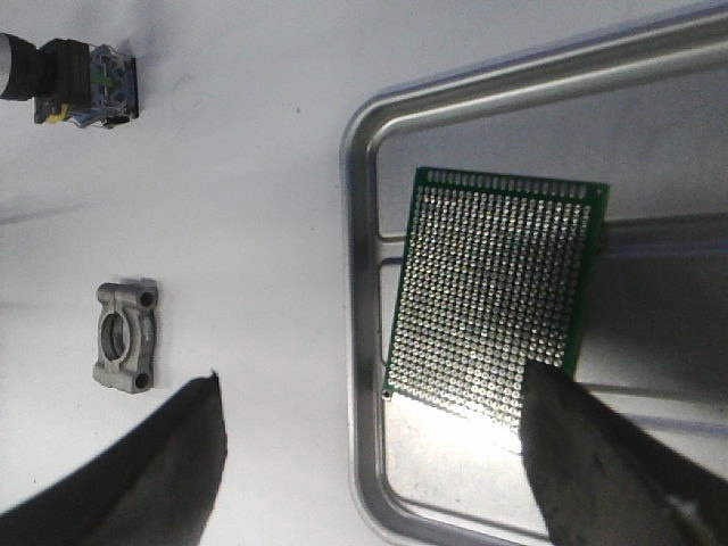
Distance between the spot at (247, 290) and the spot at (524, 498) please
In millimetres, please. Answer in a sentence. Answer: From the spot at (247, 290) to the spot at (524, 498) it is 137 mm.
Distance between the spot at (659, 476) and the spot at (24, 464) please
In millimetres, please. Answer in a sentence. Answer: From the spot at (659, 476) to the spot at (24, 464) it is 416 mm.
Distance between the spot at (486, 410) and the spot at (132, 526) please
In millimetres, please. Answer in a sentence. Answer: From the spot at (486, 410) to the spot at (132, 526) it is 119 mm.
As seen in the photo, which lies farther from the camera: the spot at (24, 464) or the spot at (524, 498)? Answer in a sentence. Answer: From the camera's viewpoint, the farther of the spot at (24, 464) and the spot at (524, 498) is the spot at (24, 464).
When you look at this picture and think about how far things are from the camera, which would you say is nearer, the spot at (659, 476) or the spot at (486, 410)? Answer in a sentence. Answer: Depth-wise, of the spot at (659, 476) and the spot at (486, 410), the nearer is the spot at (659, 476).
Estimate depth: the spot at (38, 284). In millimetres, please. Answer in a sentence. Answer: Looking through the camera, the spot at (38, 284) is about 363 mm away.
